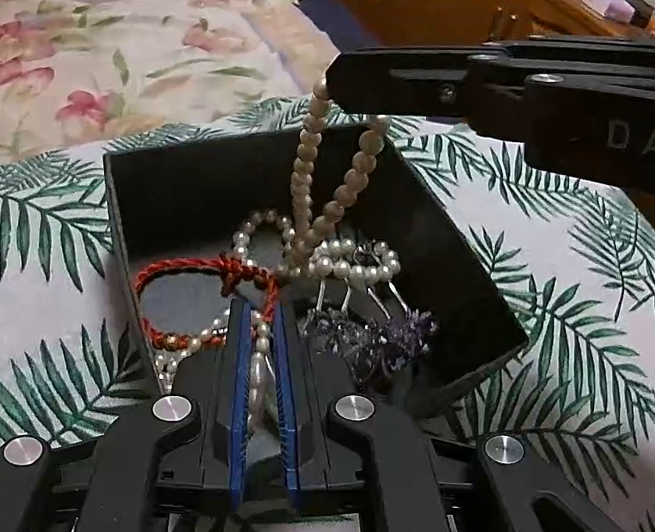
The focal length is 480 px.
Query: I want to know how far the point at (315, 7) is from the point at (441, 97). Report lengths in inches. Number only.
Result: 46.2
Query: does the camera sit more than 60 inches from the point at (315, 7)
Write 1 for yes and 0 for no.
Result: 0
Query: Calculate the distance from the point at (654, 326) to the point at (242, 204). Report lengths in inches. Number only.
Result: 11.2
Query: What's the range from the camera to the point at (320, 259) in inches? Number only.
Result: 8.1
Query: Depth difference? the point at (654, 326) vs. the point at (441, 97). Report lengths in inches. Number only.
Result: 6.3
